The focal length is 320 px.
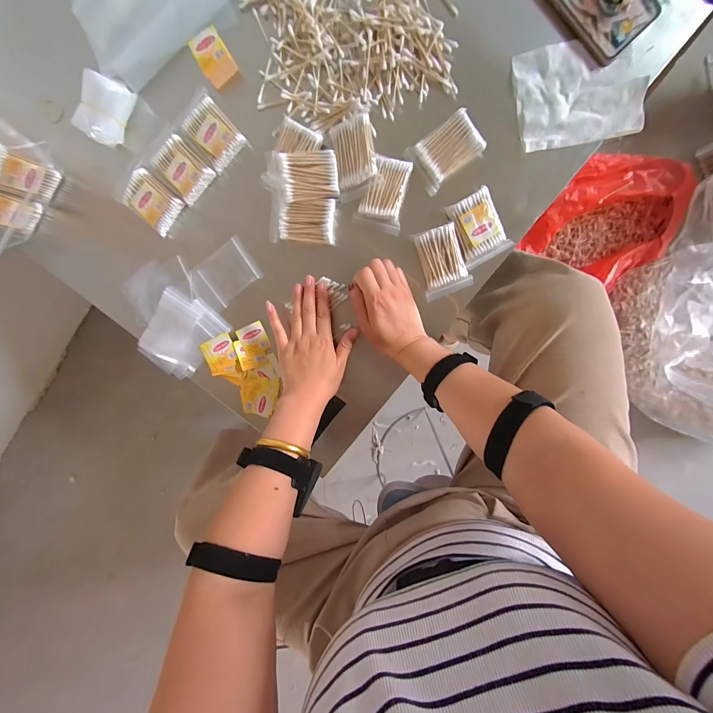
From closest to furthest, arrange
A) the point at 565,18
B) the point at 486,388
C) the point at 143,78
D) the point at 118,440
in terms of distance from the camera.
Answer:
the point at 486,388 < the point at 565,18 < the point at 143,78 < the point at 118,440

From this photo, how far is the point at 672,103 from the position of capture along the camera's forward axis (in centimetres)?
82.7

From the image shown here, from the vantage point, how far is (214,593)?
0.260 m

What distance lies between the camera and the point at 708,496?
0.872 meters

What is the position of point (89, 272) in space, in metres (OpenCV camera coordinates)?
(-0.427, -0.135, 0.509)

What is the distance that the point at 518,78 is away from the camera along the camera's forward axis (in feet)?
1.304

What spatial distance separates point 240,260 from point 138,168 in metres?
0.182

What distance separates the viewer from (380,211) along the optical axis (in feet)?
1.384

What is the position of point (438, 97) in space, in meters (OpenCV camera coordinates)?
(0.106, -0.335, 0.411)

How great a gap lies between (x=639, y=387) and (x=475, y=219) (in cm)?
66.3

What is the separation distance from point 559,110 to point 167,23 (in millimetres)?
510

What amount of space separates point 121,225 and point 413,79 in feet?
1.613

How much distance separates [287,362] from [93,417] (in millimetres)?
954

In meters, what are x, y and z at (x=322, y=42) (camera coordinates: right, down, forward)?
(-0.041, -0.386, 0.391)

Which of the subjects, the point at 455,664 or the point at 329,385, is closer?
the point at 455,664

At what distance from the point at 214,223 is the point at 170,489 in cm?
95.0

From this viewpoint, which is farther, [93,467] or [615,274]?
[93,467]

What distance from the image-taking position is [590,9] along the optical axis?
0.372m

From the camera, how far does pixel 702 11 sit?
37.6cm

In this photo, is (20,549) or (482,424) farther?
(20,549)

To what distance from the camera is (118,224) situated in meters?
0.519

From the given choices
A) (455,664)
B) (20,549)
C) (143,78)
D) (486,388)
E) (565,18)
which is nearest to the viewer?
(455,664)

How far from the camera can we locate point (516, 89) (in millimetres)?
401
